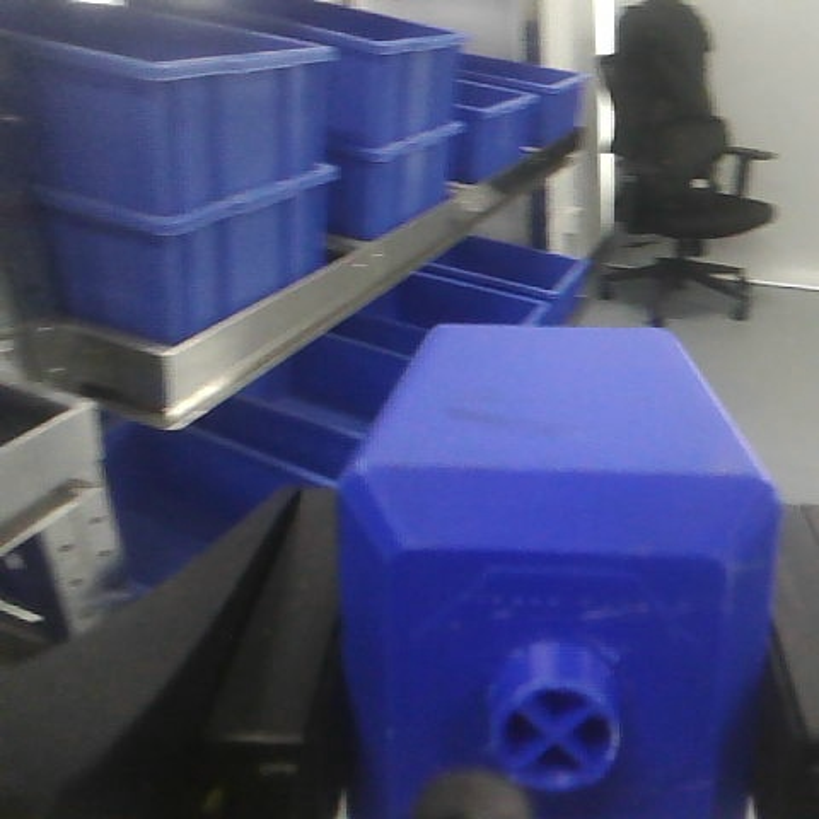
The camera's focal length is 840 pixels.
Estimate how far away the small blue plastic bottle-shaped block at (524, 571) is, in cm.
8.3
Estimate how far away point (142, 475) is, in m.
1.552
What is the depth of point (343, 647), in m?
0.089
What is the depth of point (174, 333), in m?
0.921
